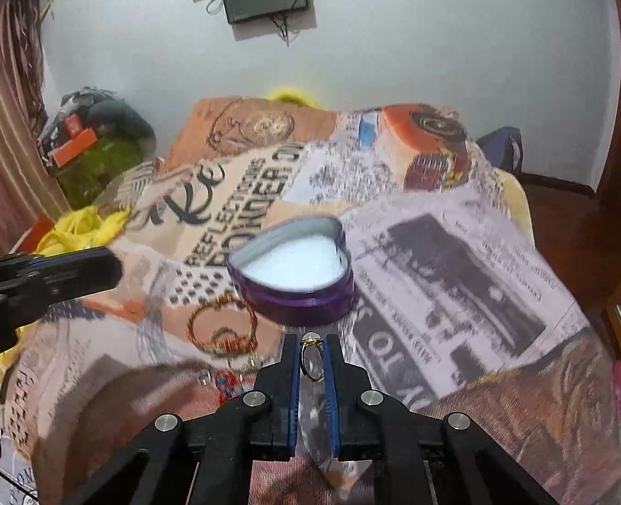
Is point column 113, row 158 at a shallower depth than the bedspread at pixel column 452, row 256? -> No
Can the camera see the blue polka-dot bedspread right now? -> No
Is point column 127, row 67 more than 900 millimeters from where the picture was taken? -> Yes
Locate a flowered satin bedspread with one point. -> No flowered satin bedspread visible
